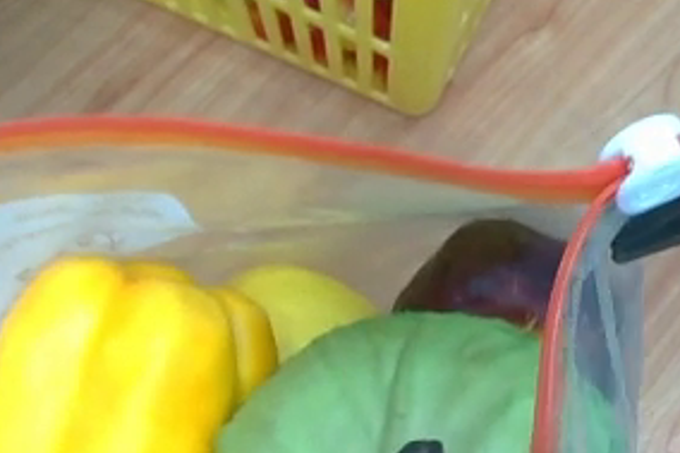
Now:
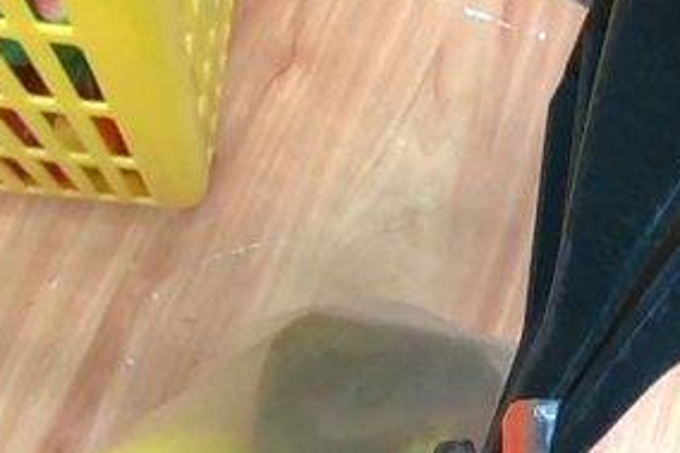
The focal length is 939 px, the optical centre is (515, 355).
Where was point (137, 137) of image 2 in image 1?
[403, 21]
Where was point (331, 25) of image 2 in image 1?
[591, 3]
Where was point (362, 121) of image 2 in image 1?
[590, 94]
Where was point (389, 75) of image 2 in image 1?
[627, 62]
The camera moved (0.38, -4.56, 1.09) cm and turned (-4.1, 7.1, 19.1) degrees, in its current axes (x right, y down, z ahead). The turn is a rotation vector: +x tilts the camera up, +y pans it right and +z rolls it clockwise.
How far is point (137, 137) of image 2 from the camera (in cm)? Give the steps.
Match in image 1: (403, 21)
Lens distortion: small
With the camera's turn undone = (403, 21) rotated by (4.1, -7.1, -19.1) degrees = (158, 12)
Parallax in y = 12 - 137 = -125 px
Pixels from centre = 12 - 355 = -343 px
Depth = (focal length * move down - pixels from centre * move ahead) / parallax = (939 * (-4.56) - (-343) * 1.09) / (-125) = (-4281.84 - (-373.87)) / (-125) = -3907.97 / (-125) = 31.3 cm
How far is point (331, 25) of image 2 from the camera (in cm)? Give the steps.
Match in image 1: (591, 3)
Lens distortion: small
With the camera's turn undone = (591, 3) rotated by (4.1, -7.1, -19.1) degrees = (342, -63)
Parallax in y = -63 - 25 = -88 px
Pixels from centre = -63 - 355 = -418 px
Depth = (focal length * move down - pixels from centre * move ahead) / parallax = (939 * (-4.56) - (-418) * 1.09) / (-88) = (-4281.84 - (-455.62)) / (-88) = -3826.22 / (-88) = 43.5 cm
